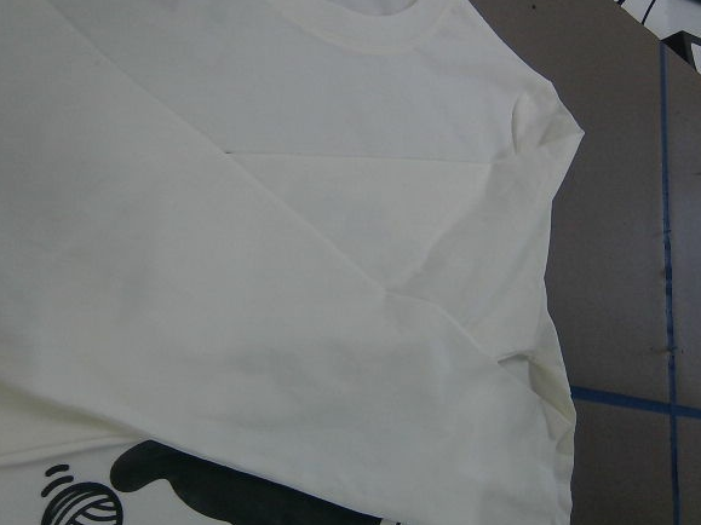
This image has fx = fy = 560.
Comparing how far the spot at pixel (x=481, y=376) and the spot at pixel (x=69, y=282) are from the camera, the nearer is the spot at pixel (x=69, y=282).
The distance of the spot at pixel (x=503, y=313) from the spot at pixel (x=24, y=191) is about 303 millimeters.
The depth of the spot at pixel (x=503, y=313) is 402 millimeters.
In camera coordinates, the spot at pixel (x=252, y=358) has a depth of 287 millimeters.
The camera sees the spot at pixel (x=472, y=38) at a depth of 432 millimeters.
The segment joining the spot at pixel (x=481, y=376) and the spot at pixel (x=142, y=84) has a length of 268 millimeters.
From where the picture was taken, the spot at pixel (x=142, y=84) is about 281 millimeters away.
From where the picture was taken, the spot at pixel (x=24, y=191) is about 243 millimeters away.
